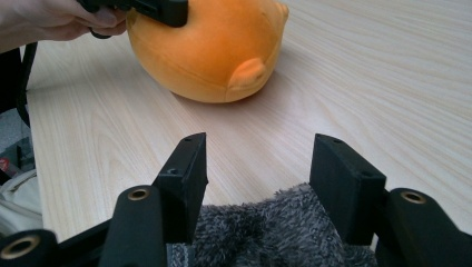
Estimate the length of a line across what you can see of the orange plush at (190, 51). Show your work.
Actual span ~ 12.5 cm
Edges: (134, 51), (278, 51)
Apparent span = 278 - 134 = 144 px
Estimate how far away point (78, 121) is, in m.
0.274
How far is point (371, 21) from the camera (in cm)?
29.0
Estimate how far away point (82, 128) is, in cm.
26.5
